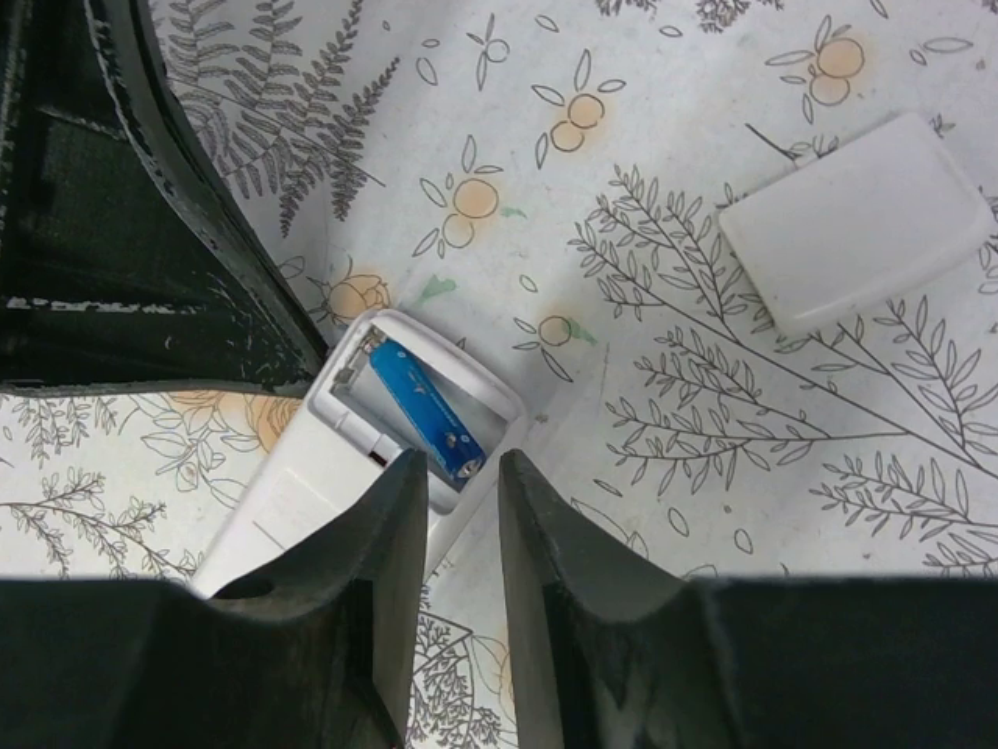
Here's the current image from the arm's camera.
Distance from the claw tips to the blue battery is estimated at 1.6 cm.
